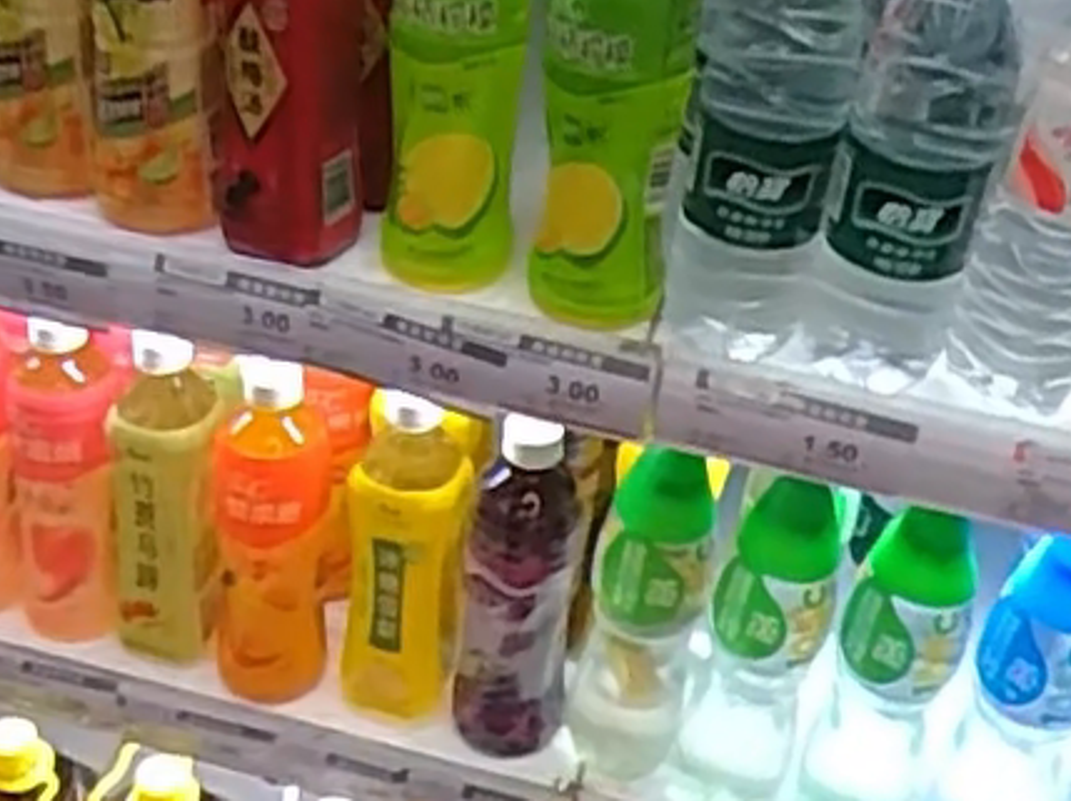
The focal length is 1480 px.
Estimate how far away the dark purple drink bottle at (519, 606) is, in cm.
82.5
